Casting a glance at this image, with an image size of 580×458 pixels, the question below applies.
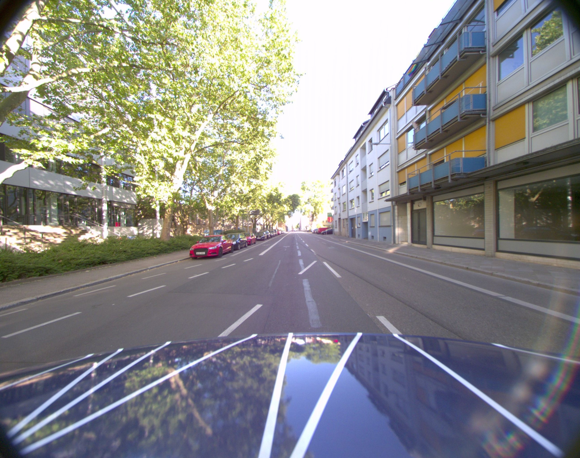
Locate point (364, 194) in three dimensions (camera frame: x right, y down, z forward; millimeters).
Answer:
(9311, -4703, 26001)

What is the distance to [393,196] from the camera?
1745 centimetres

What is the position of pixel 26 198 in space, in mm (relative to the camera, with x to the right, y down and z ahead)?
(-22187, -2717, 17073)

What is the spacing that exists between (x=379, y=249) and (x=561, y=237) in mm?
10627

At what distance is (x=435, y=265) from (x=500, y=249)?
2620 millimetres

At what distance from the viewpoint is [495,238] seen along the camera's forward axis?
885 centimetres

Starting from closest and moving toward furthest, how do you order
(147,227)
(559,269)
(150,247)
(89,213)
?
(559,269) → (150,247) → (89,213) → (147,227)

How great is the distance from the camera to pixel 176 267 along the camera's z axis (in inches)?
408

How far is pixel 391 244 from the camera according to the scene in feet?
57.0

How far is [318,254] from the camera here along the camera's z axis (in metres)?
13.1

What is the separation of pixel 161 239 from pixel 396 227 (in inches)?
730

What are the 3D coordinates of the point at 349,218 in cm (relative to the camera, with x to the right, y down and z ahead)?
(924, -206, 3225)

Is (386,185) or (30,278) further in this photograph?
(386,185)

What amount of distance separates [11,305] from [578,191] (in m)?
24.5

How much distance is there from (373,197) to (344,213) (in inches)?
447

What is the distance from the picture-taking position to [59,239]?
1371 cm

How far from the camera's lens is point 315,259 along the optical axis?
442 inches

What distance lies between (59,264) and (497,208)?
1813 cm

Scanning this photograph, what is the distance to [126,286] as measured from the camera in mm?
6956

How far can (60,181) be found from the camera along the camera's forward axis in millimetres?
18824

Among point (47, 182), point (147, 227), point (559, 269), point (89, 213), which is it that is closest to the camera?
point (559, 269)

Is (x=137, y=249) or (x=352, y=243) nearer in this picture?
(x=137, y=249)
